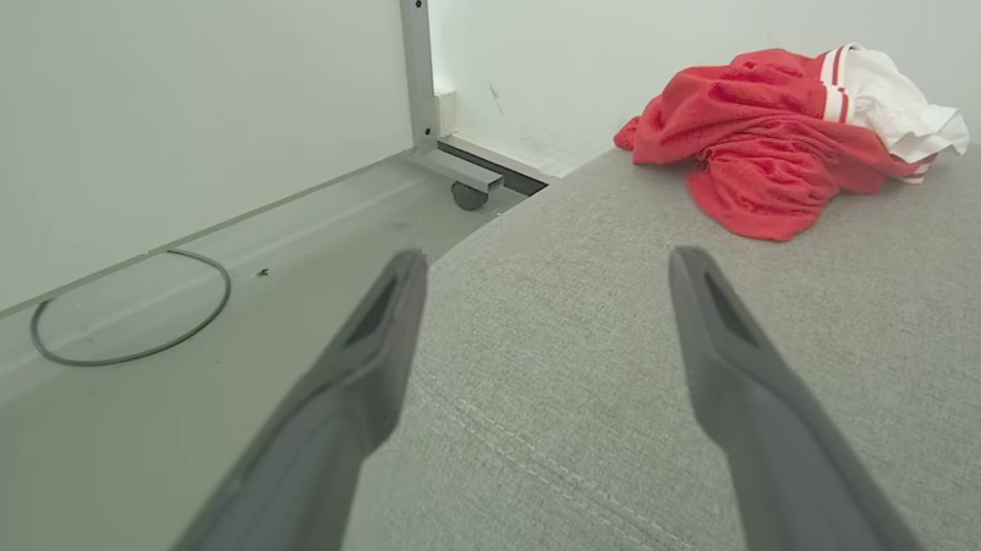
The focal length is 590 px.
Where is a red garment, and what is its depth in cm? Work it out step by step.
Pixel: (732, 116)
Edge pixels: (711, 215), (831, 88)
Size in pixels = sqrt((831 - 711)^2 + (215 - 88)^2) = 175 px
True size: about 10.6 cm
Distance = focal length * true size / size in pixels = 590 * 10.6 / 175 = 35.7 cm
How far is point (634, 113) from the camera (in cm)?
87.1
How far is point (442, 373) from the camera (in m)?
0.300
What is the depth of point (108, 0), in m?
0.628
